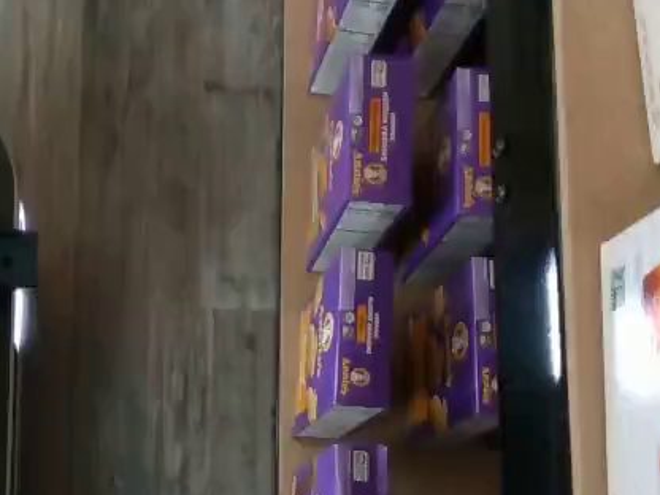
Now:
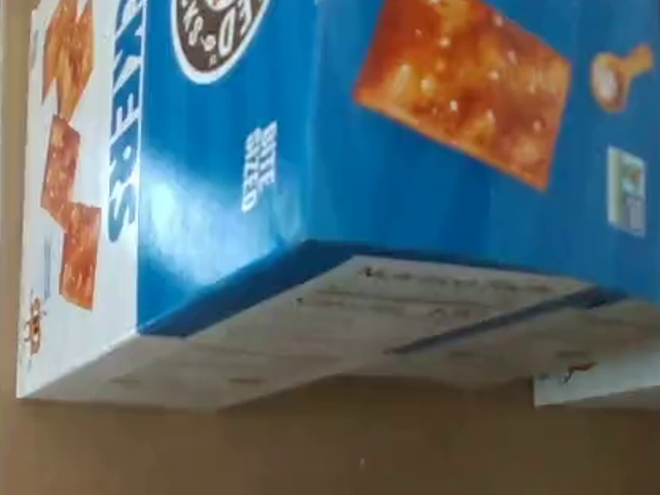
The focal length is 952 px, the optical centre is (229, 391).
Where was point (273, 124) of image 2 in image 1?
out of view
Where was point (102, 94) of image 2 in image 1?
out of view
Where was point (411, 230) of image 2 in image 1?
out of view
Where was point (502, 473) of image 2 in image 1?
out of view
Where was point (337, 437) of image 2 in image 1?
out of view
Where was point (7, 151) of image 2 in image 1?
[583, 393]
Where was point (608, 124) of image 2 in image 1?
out of view
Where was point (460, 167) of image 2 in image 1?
out of view
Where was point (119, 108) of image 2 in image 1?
out of view
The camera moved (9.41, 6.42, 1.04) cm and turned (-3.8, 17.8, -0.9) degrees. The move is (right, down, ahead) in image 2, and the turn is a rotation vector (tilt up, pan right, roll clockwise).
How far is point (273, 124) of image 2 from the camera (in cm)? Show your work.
Match in image 1: out of view, so can't triangulate
Depth ~ 15.3 cm
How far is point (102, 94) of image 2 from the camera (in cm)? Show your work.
Match in image 1: out of view, so can't triangulate
Depth ~ 24.6 cm
